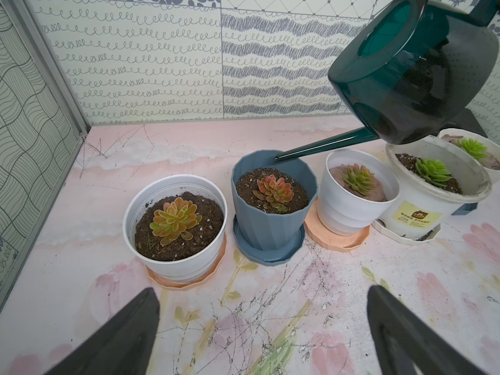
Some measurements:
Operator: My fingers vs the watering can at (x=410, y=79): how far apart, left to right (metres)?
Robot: right: 0.168 meters
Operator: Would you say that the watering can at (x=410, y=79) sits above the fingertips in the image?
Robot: yes
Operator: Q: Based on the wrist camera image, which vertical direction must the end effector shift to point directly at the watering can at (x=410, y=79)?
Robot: up
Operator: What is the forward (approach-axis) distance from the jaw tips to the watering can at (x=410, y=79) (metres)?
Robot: 0.204 meters
